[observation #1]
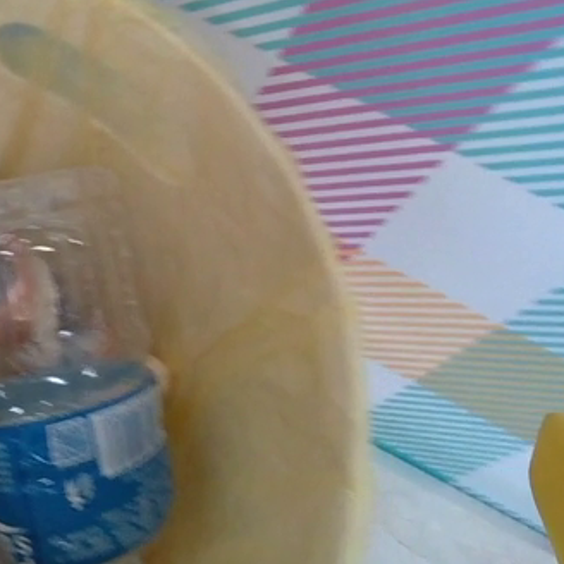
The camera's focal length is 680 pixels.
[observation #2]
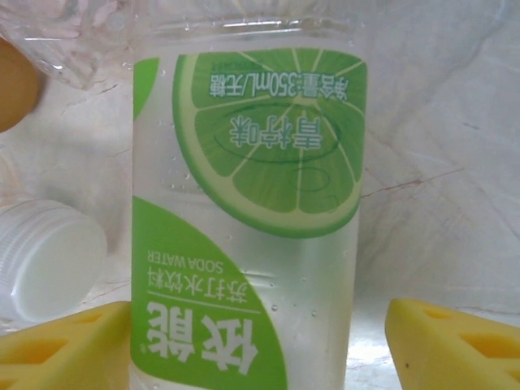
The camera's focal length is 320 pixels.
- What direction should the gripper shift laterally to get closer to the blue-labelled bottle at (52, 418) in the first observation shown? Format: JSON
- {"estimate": "left"}
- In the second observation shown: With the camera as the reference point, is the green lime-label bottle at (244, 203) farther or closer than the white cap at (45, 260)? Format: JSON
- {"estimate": "closer"}
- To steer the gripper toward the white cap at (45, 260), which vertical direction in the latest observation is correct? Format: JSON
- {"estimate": "up"}
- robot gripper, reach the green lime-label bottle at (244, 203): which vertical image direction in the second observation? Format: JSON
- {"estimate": "up"}
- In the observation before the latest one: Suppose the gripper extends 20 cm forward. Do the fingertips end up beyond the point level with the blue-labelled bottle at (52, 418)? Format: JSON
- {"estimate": true}
